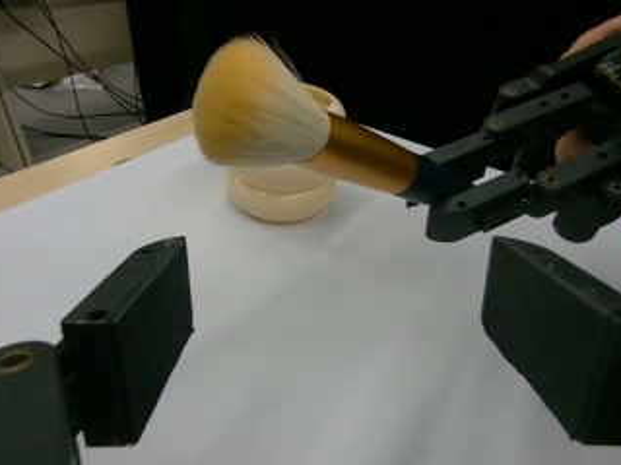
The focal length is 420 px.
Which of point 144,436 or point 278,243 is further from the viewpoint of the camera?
point 278,243

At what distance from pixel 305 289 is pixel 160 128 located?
0.360m

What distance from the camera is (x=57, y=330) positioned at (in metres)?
0.267

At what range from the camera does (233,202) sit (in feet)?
1.256

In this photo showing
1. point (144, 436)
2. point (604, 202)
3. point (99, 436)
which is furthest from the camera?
point (144, 436)

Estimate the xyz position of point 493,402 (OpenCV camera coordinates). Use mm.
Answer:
(112, 103, 257)

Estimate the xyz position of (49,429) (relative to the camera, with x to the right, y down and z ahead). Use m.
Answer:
(-0.030, 0.023, 0.048)

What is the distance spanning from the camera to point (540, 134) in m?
0.192

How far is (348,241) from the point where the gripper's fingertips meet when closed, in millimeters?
256

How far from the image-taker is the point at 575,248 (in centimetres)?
38.6

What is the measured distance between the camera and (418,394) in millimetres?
256

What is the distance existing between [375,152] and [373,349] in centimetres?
17.6

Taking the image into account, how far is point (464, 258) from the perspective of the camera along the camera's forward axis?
36.4cm

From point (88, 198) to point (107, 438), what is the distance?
364 mm

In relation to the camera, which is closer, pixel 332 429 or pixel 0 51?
pixel 332 429

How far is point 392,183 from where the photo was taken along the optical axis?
0.490ft

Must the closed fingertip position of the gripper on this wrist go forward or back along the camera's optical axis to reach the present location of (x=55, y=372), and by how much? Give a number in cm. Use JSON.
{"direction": "back", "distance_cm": 5.6}

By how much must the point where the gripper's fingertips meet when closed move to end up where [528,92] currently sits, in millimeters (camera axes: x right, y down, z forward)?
(91, -71, 77)

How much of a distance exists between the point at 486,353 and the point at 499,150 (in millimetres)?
158

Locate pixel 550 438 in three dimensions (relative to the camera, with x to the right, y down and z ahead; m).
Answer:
(0.137, 0.119, 0.241)

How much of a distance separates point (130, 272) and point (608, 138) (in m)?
0.205

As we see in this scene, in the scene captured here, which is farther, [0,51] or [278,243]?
[0,51]

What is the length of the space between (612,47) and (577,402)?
0.189m

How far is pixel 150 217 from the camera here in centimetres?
37.0

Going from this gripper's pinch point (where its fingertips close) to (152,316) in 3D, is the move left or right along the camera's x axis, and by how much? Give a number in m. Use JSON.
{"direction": "left", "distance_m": 0.037}

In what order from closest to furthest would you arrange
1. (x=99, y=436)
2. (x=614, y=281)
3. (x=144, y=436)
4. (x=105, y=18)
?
(x=99, y=436) → (x=144, y=436) → (x=614, y=281) → (x=105, y=18)

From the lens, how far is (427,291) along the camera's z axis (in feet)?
1.077
